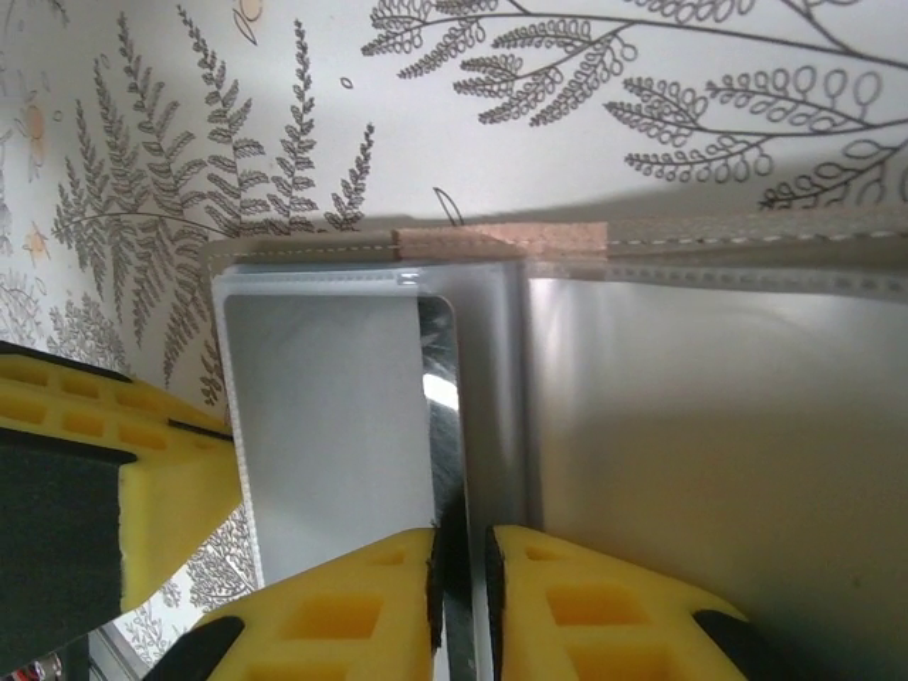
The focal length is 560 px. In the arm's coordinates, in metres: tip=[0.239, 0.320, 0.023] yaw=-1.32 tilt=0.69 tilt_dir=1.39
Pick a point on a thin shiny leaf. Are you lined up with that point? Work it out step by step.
Thin shiny leaf: at (444, 426)
Going straight down, the gripper lands at: (465, 551)
Error right in the picture ≈ -0.001 m
Error up in the picture ≈ 0.023 m
Picture right, in the arm's axes = (cos(yaw), sin(yaw)) = (cos(-1.32), sin(-1.32)) = (0.248, -0.969)
Picture up, in the arm's axes = (-sin(yaw), cos(yaw)) = (0.969, 0.248)
Move = error right · picture right + error up · picture up = -0.001 · (0.248, -0.969) + 0.023 · (0.969, 0.248) = (0.022, 0.007) m
New position = tip + move = (0.239, 0.320) + (0.022, 0.007) = (0.261, 0.327) m
Distance to move = √(0.022² + 0.007²) = 0.023 m
Lined up (within 0.02 m)? 0.023 ≥ 0.02, so no
